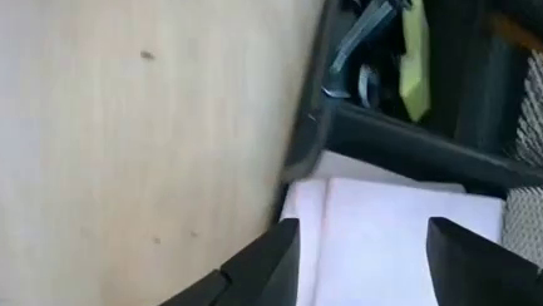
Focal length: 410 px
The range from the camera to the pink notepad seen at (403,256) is 17.1 centimeters.
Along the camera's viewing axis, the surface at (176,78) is 16.5 centimeters out.
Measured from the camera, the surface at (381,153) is 16.0 centimeters away.
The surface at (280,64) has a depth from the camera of 17.3 centimeters.
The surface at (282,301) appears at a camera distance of 8.3 centimeters.
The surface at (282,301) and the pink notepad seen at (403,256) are 10.6 centimeters apart.
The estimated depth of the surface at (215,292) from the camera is 6.6 centimeters.
